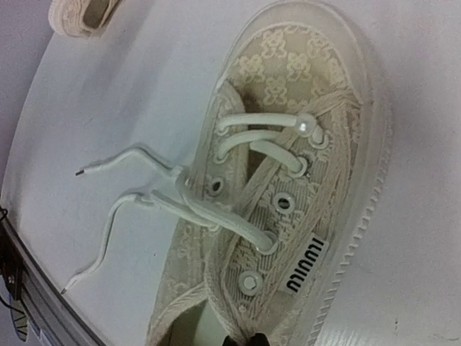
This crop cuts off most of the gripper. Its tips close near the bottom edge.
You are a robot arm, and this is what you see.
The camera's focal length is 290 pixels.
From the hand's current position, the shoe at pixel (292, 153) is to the right.
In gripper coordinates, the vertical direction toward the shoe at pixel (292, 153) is up.
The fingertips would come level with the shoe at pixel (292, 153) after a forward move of 1.9 inches.
